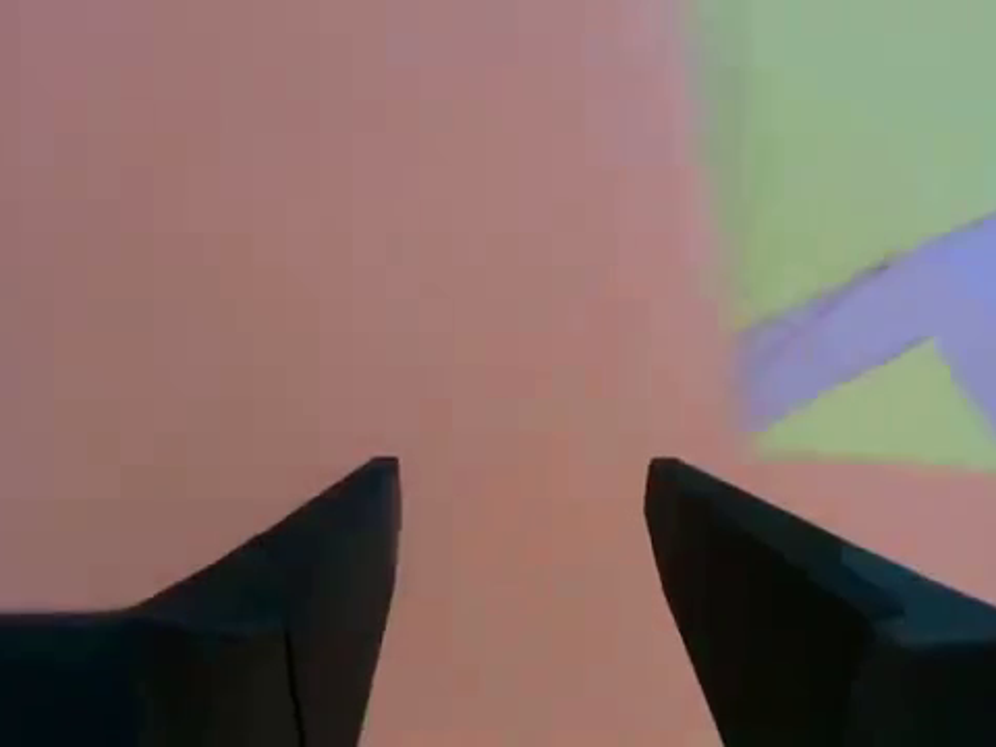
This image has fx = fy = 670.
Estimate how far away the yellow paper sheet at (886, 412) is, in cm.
22.1
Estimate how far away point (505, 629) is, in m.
0.181
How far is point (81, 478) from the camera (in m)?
0.175
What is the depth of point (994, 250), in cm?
23.3
